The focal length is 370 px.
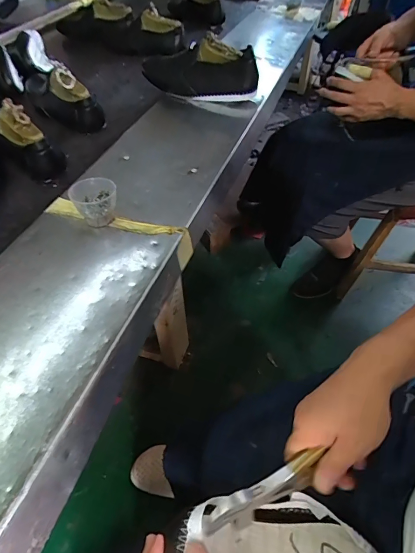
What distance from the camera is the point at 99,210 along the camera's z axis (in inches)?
20.75

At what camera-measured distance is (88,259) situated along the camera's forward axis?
0.504 metres

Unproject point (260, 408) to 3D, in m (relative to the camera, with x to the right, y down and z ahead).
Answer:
(0.075, 0.185, 0.524)

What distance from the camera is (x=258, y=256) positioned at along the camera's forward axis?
1.451 metres

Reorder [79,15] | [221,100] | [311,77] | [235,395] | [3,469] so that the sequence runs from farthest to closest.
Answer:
[311,77] → [79,15] → [235,395] → [221,100] → [3,469]

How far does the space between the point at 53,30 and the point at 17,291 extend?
3.884 feet

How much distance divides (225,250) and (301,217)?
53.8 cm

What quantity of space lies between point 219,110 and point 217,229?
67.3 centimetres

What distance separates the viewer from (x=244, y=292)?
135.9 cm

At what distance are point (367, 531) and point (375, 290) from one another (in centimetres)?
100.5

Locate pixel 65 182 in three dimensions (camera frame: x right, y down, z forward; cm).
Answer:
(-27.0, -17.9, 71.4)

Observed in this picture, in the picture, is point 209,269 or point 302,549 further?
point 209,269

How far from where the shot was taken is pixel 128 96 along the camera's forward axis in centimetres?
93.2

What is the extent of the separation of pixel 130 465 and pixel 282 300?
71.3 cm

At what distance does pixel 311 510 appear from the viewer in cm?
39.0

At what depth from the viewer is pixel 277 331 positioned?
1276mm

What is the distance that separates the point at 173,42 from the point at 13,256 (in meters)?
0.849

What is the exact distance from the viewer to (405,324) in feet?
1.204

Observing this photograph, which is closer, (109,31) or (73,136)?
(73,136)

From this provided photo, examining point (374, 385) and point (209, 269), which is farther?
point (209, 269)

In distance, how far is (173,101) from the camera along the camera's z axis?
84.1 centimetres

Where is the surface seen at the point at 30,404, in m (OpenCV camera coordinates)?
(-0.179, 0.129, 0.378)

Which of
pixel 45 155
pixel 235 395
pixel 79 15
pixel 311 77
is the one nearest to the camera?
pixel 45 155
